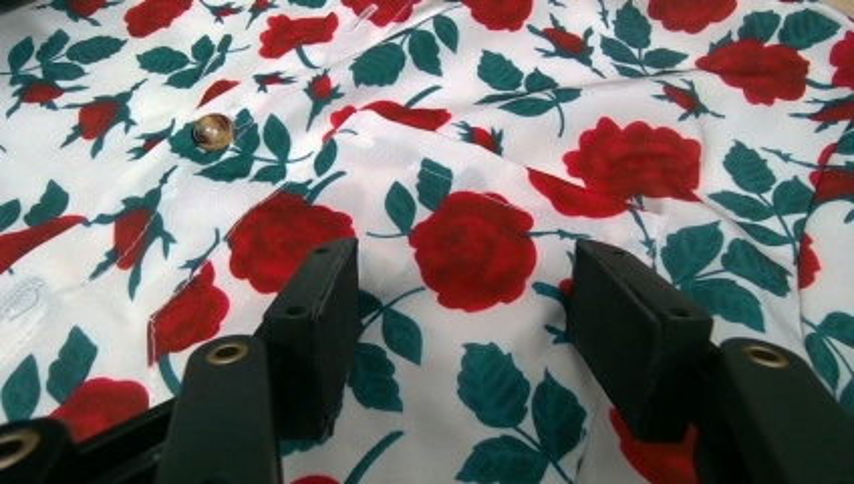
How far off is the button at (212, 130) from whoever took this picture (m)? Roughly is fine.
Roughly 0.13 m
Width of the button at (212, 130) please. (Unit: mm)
Roughly 12 mm
